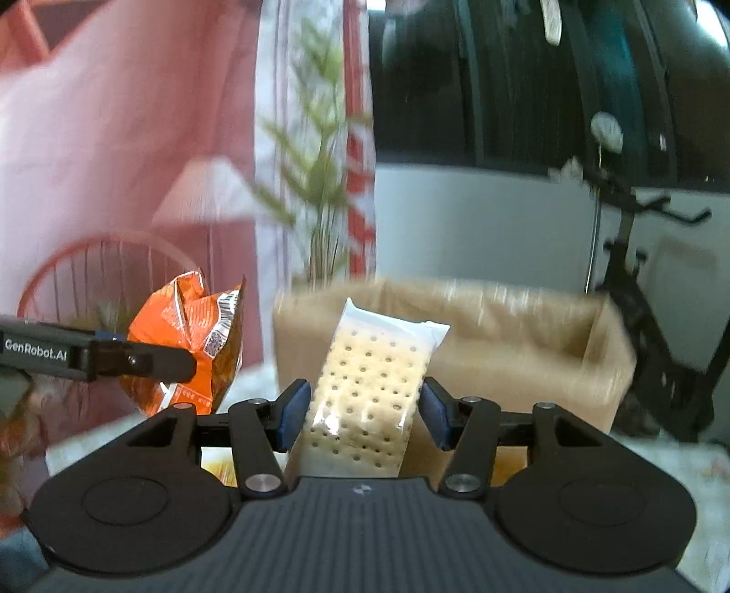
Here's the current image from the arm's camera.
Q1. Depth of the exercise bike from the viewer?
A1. About 36.2 inches

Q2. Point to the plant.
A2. [319, 182]

